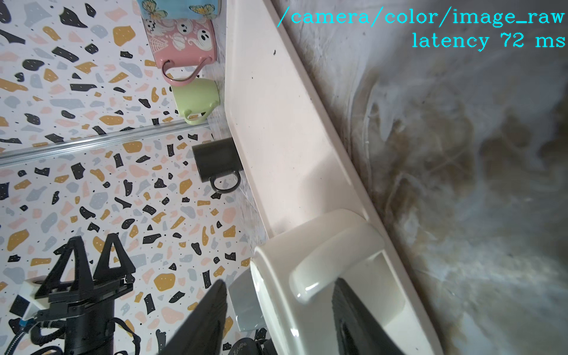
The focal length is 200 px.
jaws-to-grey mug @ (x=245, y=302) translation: left 0.042m, then down 0.158m, then forward 0.095m
